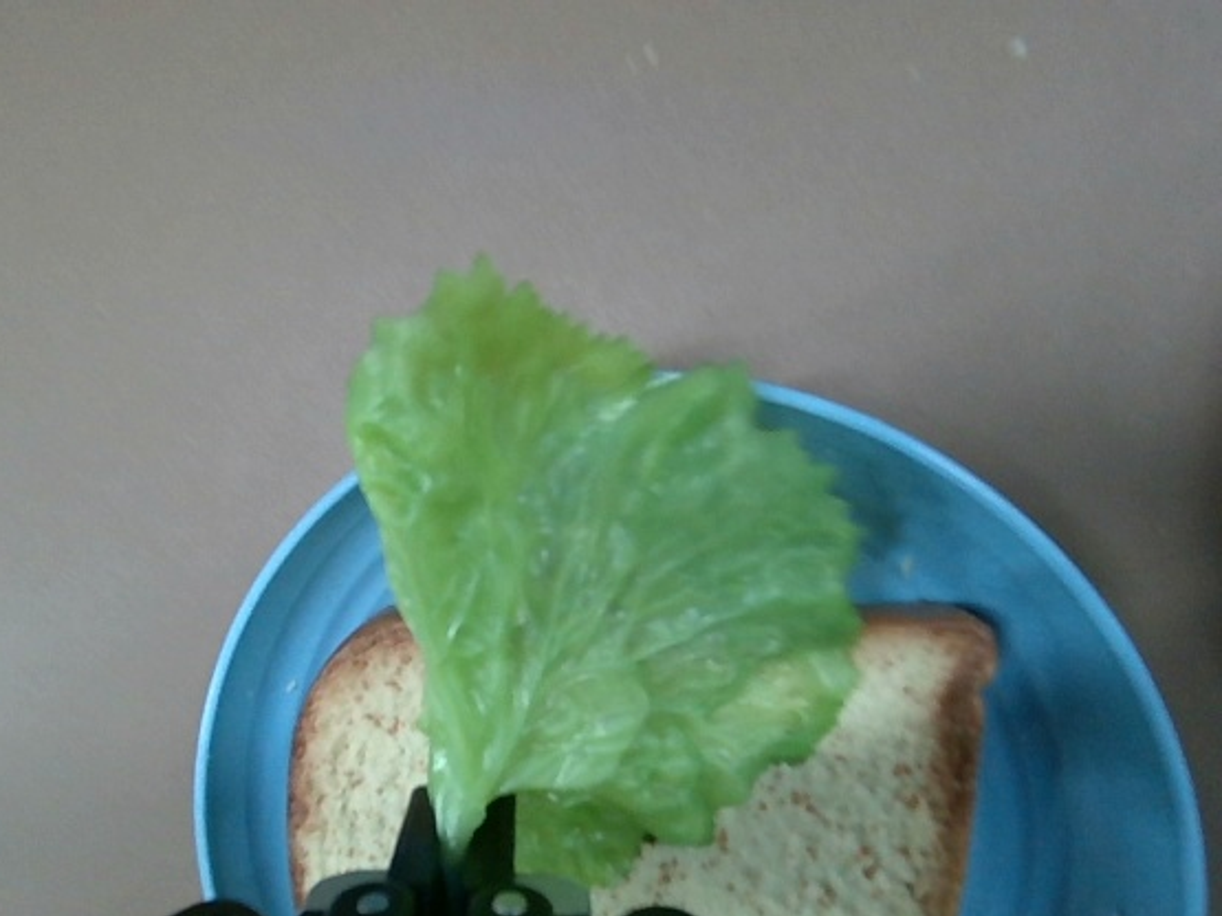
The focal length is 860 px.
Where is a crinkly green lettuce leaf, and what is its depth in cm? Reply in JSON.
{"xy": [617, 555], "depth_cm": 13.6}
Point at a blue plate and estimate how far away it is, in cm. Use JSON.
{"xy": [1086, 890], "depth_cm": 16.4}
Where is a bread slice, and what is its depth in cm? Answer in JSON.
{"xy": [837, 870], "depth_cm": 15.7}
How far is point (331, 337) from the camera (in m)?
0.21
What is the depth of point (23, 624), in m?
0.24
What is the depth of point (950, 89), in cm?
17.0
